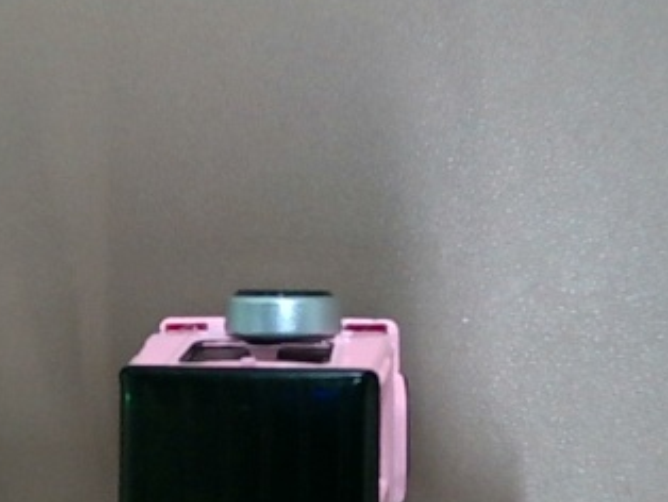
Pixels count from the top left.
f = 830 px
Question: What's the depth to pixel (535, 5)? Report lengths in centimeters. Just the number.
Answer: 18.0

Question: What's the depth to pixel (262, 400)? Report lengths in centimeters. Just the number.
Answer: 13.0

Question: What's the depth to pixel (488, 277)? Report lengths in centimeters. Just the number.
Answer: 17.8

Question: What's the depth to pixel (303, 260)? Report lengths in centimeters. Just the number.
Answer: 18.0

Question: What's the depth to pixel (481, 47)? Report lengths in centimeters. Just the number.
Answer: 18.0

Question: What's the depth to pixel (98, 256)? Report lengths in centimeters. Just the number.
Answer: 18.3

